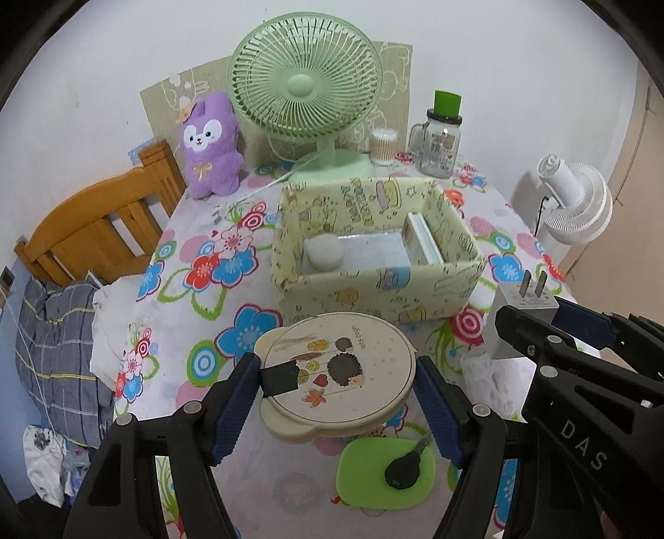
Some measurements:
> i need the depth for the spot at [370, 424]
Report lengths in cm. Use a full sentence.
The distance between the lens and the spot at [370, 424] is 8.9 centimeters.
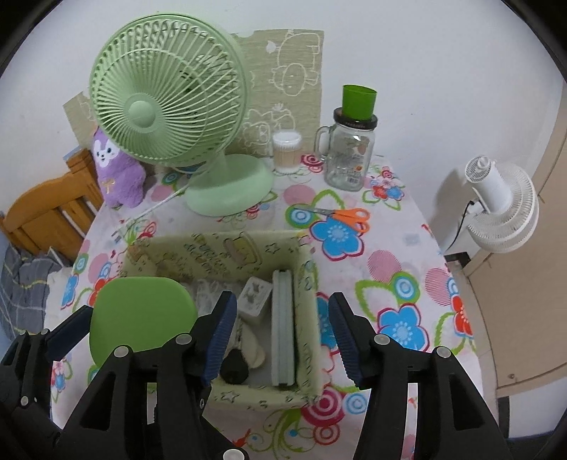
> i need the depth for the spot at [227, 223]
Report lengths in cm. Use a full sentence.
The distance between the lens and the spot at [227, 223] is 34.4 centimeters.
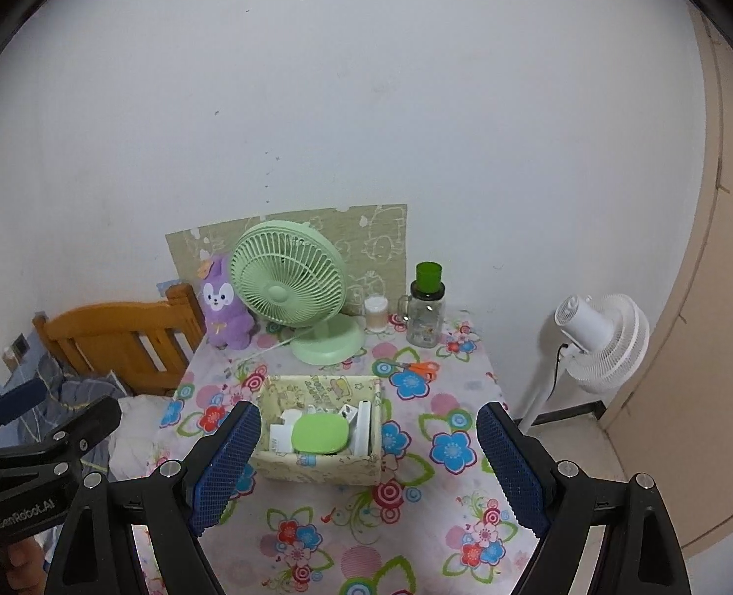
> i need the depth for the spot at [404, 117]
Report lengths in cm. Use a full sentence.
The distance between the lens and the spot at [404, 117] is 53.4 centimeters.
